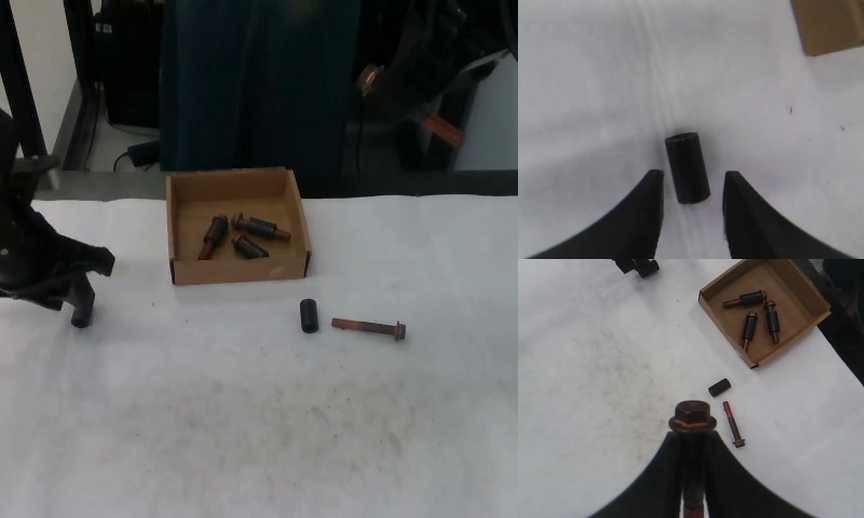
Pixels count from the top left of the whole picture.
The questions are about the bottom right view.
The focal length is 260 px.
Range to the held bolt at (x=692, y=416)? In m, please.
0.108 meters.
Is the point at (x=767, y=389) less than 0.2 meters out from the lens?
No.
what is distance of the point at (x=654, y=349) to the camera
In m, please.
0.443 meters.
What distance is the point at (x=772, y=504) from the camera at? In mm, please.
65 millimeters.
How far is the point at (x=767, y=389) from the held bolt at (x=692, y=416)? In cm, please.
35.8 centimeters.
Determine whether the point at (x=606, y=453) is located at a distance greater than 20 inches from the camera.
No.
